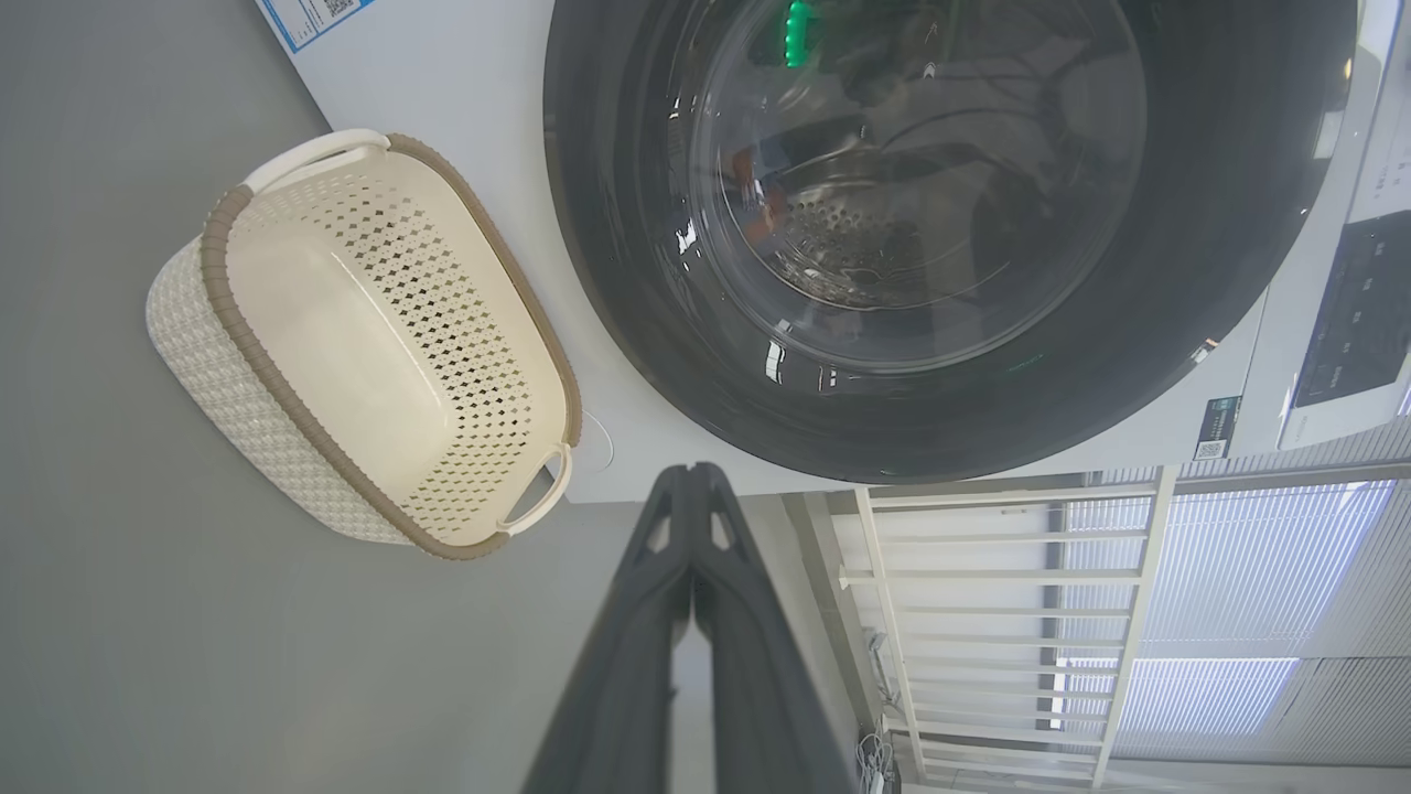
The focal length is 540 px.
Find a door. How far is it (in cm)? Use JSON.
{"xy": [616, 275], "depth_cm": 39.5}
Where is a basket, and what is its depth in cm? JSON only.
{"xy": [221, 365], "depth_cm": 27.8}
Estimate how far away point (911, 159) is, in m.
0.36
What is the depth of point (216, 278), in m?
0.26
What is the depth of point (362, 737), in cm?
40.3
